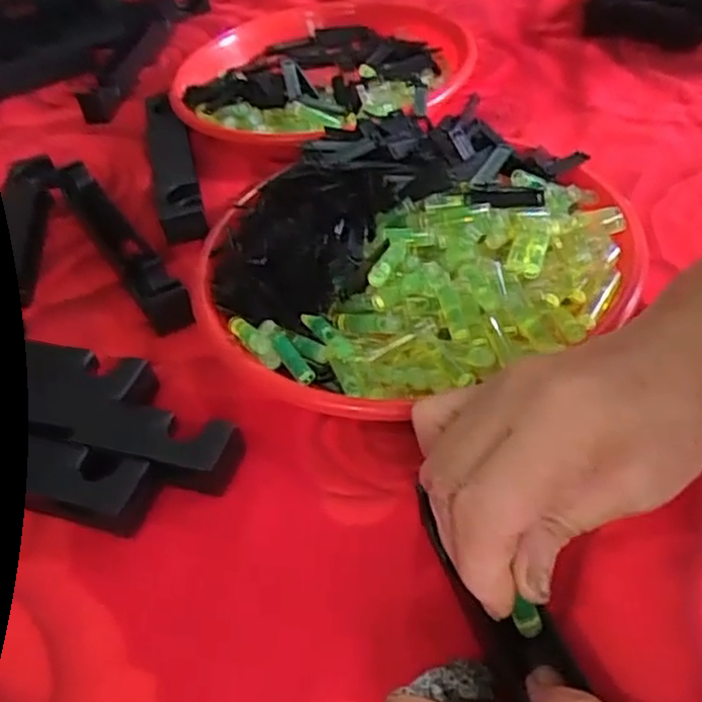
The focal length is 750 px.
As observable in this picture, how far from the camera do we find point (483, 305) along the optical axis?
0.388 m

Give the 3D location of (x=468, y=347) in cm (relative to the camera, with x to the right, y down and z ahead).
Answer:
(5.9, -0.2, 37.4)

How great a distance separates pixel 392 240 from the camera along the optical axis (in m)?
0.422

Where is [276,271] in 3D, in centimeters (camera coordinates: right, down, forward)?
(-4.1, -4.4, 41.0)

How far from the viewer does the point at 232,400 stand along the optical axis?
0.399 metres

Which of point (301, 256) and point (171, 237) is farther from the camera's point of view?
point (171, 237)

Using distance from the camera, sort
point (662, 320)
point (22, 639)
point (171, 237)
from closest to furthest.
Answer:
point (662, 320)
point (22, 639)
point (171, 237)

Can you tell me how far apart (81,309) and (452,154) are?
0.251 meters

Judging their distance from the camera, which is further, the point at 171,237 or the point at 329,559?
the point at 171,237

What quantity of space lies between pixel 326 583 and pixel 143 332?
0.691 feet

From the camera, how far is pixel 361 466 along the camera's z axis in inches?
14.37

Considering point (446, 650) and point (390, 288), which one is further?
point (390, 288)

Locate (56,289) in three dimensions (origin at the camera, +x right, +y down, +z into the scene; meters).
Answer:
(-0.202, -0.042, 0.512)

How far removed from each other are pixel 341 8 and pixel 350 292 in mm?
407

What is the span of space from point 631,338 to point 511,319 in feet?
0.364

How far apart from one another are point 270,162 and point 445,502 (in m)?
0.382

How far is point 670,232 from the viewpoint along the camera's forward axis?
0.462 meters

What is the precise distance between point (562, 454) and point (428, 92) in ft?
1.320

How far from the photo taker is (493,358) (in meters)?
0.364

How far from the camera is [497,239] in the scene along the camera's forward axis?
0.423 metres

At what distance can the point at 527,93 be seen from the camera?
1.982 feet

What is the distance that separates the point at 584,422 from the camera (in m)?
0.235

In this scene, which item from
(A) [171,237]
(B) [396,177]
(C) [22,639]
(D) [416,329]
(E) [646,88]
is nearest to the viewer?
(C) [22,639]
